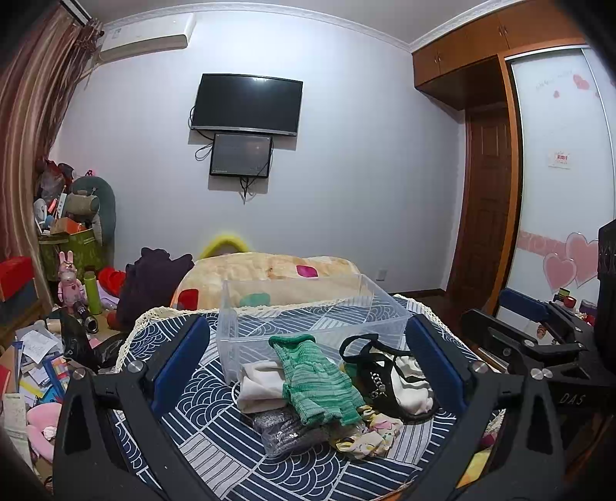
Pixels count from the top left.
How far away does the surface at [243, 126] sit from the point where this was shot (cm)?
I'd say 136.8 cm.
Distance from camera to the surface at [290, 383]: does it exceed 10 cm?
yes
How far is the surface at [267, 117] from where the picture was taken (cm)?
Maybe 139.3 cm.
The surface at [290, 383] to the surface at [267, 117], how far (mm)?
That's roughly 1587 mm.
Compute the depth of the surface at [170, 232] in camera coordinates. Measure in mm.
Its depth is about 1464 mm.
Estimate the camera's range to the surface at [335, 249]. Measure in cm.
Somewhere near 183.4 cm.
